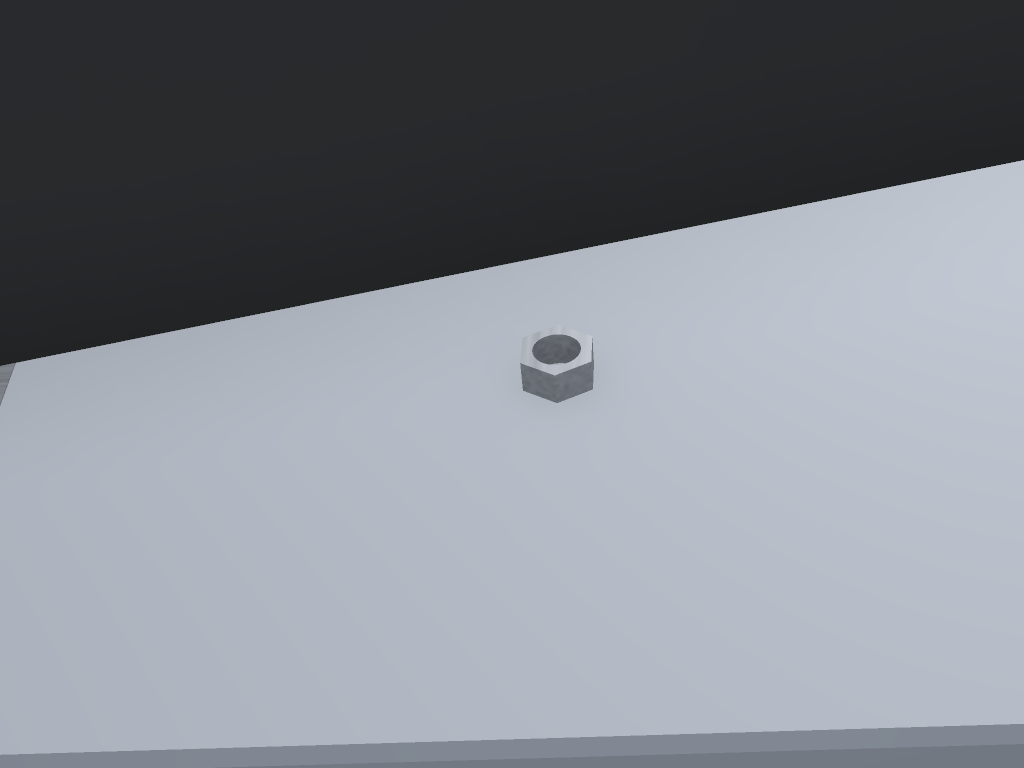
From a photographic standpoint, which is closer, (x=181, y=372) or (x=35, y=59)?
(x=35, y=59)

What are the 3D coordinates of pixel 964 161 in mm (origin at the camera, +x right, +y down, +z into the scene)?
(94, -46, 335)

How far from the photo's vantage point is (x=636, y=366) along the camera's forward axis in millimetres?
297

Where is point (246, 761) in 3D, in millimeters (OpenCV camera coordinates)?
(-39, 56, 236)

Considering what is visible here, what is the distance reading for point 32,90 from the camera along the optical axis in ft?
0.914

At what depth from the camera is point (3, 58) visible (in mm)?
274

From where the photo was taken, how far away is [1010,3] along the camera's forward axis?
1.029 ft

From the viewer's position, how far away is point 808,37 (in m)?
0.308

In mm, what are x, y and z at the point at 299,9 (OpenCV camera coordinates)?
(-37, -66, 281)

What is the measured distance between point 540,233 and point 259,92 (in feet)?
0.213

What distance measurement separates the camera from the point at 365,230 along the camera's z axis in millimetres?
312

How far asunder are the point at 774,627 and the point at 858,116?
12.2 centimetres

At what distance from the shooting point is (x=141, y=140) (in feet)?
0.949

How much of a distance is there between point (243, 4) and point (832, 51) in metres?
0.114

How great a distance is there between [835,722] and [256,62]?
15.0cm

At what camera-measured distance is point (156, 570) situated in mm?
266

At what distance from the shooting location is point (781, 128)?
31.9 centimetres

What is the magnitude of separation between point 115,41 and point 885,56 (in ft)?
0.481

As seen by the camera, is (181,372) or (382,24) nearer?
(382,24)
